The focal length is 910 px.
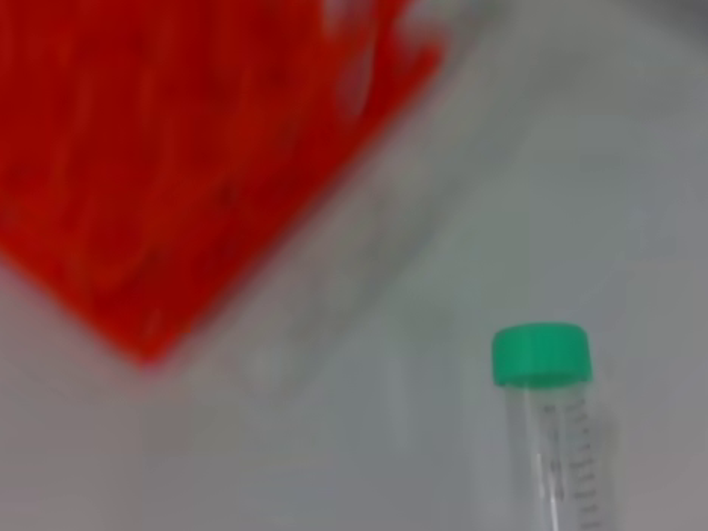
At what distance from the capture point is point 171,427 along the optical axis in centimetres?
33.6

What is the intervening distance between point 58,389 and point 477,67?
0.223 meters

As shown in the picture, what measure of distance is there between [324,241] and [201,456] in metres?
0.097

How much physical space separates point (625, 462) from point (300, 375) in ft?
0.387

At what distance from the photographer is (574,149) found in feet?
1.262

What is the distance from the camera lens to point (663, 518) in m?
0.308

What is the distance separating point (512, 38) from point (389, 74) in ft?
0.204

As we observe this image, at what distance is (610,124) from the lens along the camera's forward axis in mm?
390

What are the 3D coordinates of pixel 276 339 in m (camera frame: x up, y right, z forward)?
(-0.028, -0.030, 0.349)

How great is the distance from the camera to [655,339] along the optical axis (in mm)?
340

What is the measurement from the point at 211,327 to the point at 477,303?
10.3 cm

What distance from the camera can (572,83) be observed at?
0.403 meters

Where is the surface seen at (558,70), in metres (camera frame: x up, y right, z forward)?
(0.087, 0.091, 0.406)

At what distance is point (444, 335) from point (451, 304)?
0.043 ft

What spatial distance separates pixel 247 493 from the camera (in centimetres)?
32.3

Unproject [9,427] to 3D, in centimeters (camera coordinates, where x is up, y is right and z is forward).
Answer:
(-5.9, -12.6, 34.0)

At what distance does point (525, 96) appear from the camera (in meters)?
0.400

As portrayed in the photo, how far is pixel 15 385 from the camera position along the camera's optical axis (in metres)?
0.348
